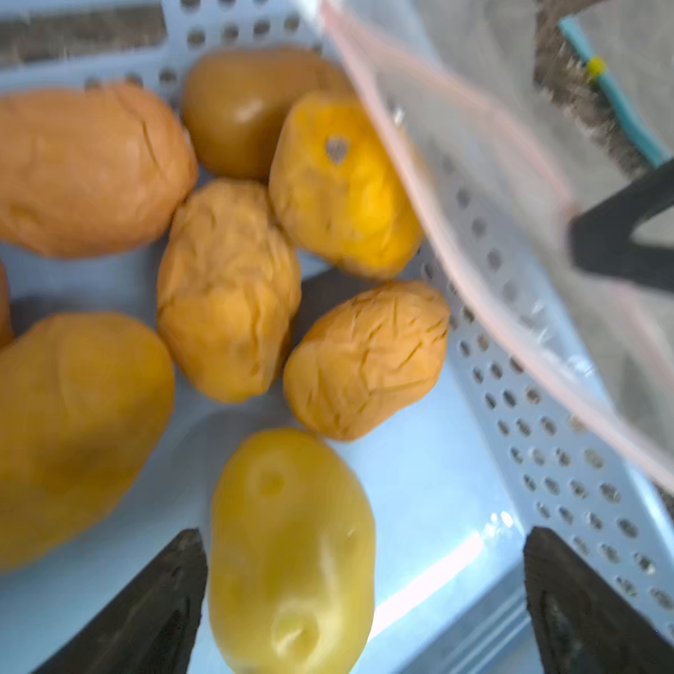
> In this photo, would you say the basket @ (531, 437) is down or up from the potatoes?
down
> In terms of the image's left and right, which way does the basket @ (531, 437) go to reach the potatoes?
left
